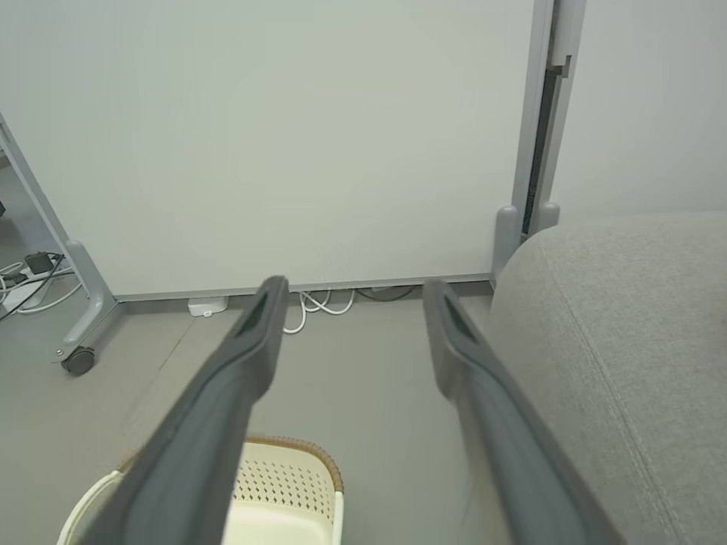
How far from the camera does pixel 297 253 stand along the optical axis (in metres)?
0.818

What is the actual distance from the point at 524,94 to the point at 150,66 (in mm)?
633

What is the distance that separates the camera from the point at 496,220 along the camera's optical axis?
755 millimetres

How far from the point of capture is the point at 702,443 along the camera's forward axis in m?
0.218

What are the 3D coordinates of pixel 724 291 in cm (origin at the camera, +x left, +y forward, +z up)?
(-30.2, 30.1, -1.6)

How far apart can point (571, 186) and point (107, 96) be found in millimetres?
870

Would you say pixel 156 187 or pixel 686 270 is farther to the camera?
pixel 156 187

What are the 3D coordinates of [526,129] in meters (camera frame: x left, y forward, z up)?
(-0.286, 0.648, 0.251)

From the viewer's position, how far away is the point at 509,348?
0.432 m

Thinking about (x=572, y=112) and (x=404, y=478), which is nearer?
(x=404, y=478)

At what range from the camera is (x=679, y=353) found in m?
0.267

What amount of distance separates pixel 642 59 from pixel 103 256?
112.4cm

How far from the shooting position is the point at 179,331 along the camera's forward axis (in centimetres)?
89.4

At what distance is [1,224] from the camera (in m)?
1.696

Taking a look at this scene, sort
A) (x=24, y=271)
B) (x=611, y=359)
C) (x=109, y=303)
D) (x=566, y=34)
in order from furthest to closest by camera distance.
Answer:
(x=24, y=271) > (x=109, y=303) > (x=566, y=34) > (x=611, y=359)

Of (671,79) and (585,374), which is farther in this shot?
(671,79)

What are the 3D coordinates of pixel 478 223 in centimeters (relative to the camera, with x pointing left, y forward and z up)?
(-23.5, 76.0, 10.0)

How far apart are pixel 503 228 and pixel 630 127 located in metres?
0.274

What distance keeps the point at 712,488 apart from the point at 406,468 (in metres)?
0.439

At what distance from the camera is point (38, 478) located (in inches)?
24.00

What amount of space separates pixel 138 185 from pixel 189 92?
230 millimetres

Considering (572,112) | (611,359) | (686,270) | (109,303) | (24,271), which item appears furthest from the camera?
(24,271)

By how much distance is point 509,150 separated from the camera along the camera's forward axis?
669 mm
